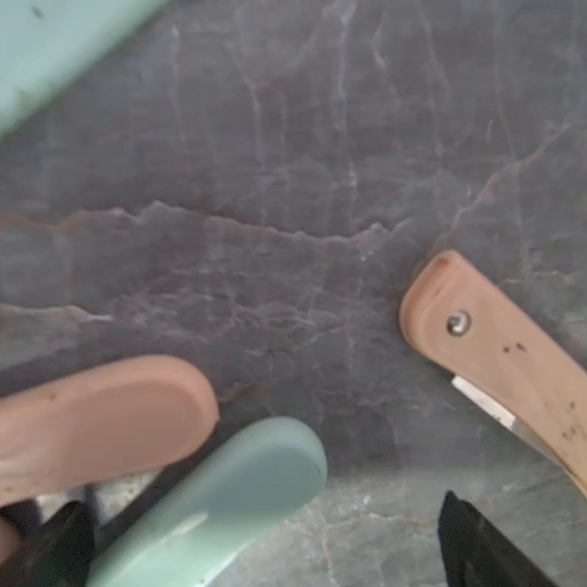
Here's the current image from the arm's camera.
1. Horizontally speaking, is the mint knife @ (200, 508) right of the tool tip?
No
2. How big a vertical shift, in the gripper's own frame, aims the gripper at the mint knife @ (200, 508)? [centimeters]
Up by 0.6 centimeters
